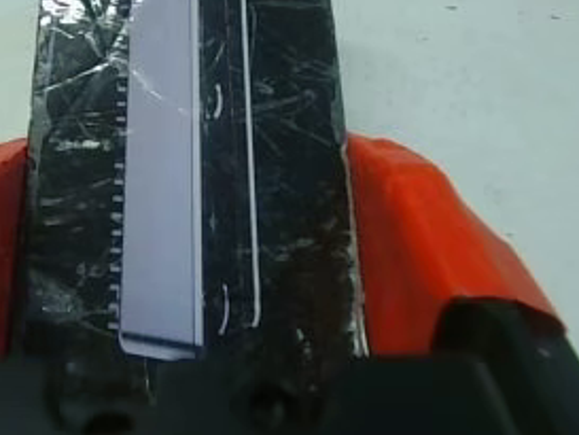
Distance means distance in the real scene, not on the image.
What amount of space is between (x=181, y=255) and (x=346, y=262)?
0.028 m

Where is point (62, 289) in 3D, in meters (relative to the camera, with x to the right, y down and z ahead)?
(-0.037, 0.012, 0.101)

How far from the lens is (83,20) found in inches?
4.86

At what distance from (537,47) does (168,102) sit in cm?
15.2

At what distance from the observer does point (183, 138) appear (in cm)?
11.6

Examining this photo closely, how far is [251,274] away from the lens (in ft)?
0.352

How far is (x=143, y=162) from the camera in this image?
0.113 m

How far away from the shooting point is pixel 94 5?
0.411 feet

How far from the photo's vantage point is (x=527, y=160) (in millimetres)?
189

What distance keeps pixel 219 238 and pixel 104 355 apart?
2.7cm

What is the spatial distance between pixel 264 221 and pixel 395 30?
0.123 metres

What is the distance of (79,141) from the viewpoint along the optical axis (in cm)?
11.3

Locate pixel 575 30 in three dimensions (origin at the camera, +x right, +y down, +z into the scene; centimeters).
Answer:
(9.7, -6.4, 23.7)

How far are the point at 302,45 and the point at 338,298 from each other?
52 mm

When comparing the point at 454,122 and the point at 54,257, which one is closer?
the point at 54,257

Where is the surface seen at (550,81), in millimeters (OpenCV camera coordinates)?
(80, -42, 214)

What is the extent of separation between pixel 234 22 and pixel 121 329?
0.066 metres

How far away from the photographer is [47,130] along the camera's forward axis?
0.370 feet

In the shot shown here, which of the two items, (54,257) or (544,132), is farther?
(544,132)

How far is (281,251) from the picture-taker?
0.361 feet
